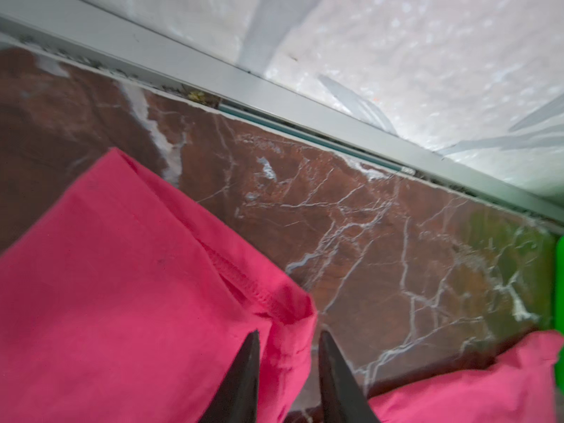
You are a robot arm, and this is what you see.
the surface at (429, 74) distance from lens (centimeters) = 14
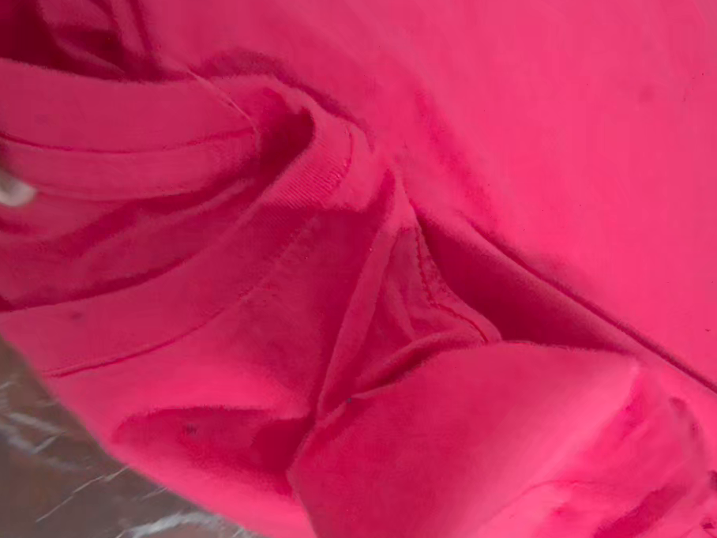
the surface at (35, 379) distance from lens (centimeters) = 17
